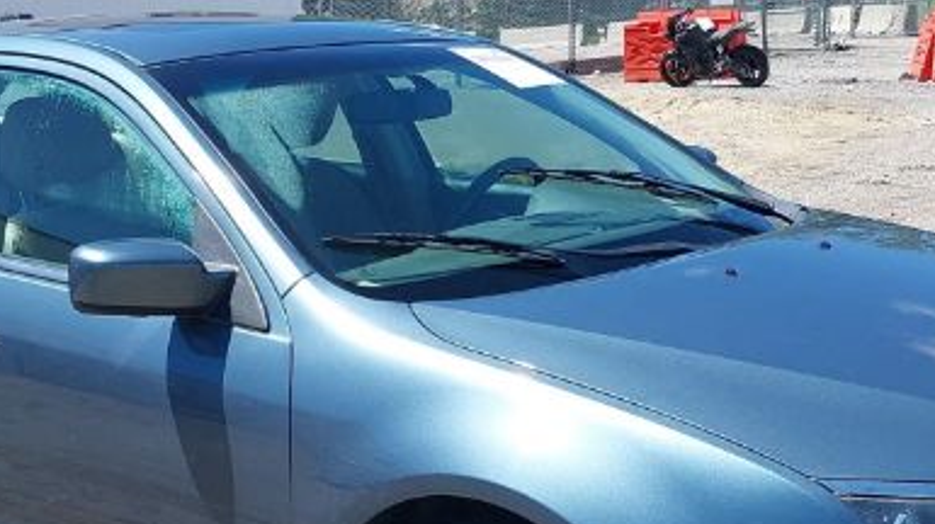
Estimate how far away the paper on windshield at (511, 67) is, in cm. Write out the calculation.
Edge pixels: (455, 46), (560, 85)
Real size ~ 30.9 cm
Size in the image = sqrt((560 - 455)**2 + (85 - 46)**2) = 112 px
Focal length ~ 1680 px
Distance = focal length * real size / size in the image = 1680 * 30.9 / 112 = 463.5 cm
